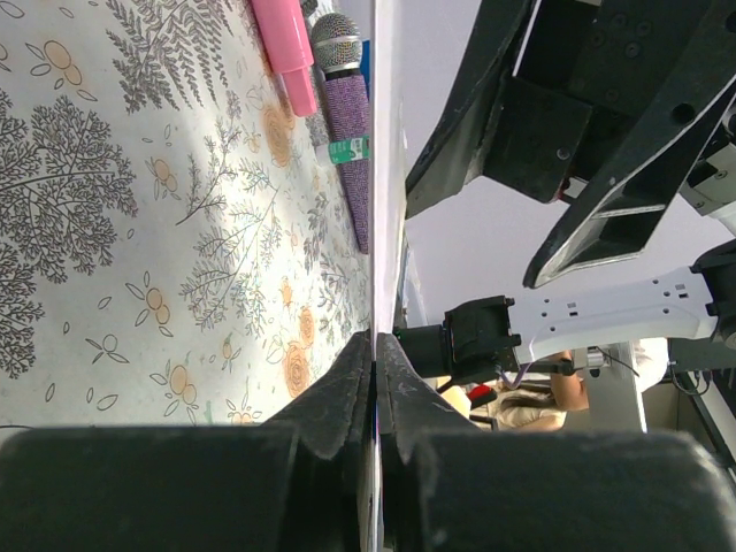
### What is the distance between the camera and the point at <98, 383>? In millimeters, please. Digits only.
172

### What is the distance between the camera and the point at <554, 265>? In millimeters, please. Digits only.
177

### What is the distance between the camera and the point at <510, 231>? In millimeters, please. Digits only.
847

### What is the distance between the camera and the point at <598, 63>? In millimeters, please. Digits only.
206

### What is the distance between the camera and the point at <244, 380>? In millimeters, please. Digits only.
268

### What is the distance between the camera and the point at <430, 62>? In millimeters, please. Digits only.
703

